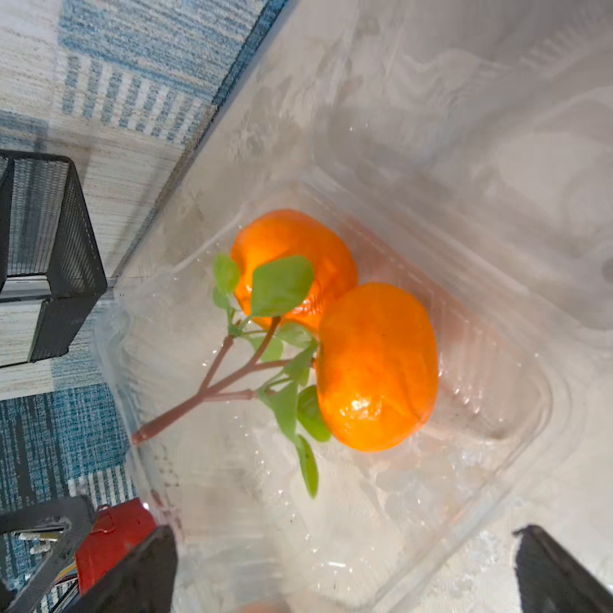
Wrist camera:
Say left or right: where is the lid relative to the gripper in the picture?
Right
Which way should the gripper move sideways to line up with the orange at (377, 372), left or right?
Right
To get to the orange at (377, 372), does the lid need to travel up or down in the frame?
Down
